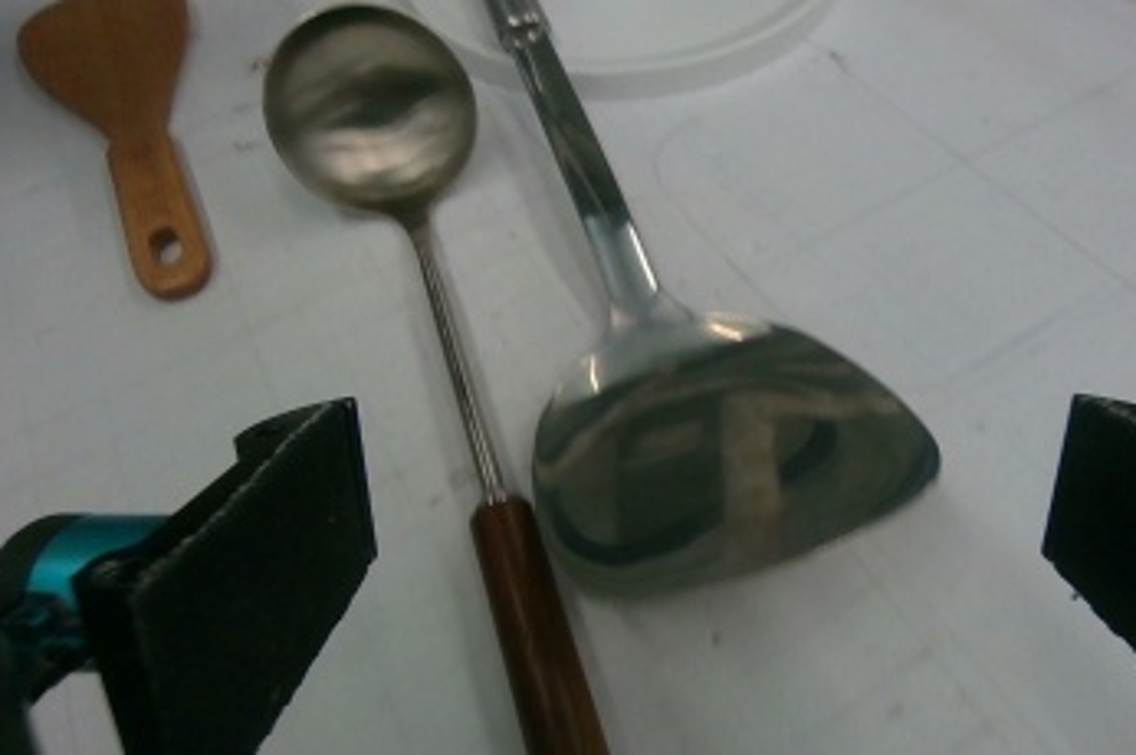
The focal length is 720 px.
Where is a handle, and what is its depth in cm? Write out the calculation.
Position in the image: (566, 743)
Endpoints: (507, 658), (573, 637)
Size in pixels = √((573 - 507)² + (658 - 637)²) = 69 px
Real size ≈ 1.6 cm
Distance = focal length · real size / size in pixels = 720 · 1.6 / 69 = 16.7 cm
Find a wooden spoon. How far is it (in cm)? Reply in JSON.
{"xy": [100, 47], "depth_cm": 32.4}
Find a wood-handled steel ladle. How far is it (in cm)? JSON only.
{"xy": [366, 90], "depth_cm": 24.3}
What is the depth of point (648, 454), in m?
0.187
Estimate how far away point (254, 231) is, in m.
0.265
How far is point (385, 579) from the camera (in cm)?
19.1
